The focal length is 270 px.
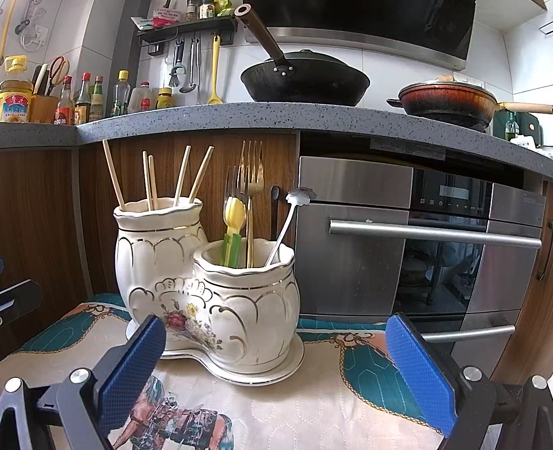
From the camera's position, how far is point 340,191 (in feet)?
1.485

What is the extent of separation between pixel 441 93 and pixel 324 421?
2.495 feet

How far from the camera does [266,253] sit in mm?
244

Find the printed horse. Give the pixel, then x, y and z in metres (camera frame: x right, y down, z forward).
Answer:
(183, 427), at (-0.072, 0.155, 0.161)

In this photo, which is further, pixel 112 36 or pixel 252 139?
pixel 112 36

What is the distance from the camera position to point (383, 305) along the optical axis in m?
0.490

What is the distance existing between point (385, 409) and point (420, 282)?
1.156 ft

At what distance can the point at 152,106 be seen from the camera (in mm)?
904

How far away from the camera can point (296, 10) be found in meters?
0.779

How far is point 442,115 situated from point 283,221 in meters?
0.556

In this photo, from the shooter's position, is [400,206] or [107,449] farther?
[400,206]

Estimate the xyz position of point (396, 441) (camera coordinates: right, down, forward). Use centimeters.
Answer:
(9.2, 16.2, 14.4)

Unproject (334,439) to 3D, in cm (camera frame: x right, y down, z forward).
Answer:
(4.4, 15.8, 15.5)

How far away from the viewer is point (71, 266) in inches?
18.83

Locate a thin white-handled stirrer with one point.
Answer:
[288,222]

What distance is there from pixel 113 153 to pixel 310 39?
0.824 m

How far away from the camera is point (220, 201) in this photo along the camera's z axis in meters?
0.472

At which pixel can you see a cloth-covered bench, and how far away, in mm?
(299,431), 164 mm

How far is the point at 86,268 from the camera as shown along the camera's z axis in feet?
1.725

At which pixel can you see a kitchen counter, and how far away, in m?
[232,115], 0.412 m

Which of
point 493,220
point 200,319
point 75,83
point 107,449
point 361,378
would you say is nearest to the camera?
point 107,449

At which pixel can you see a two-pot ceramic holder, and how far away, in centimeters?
[210,293], 19.2 centimeters
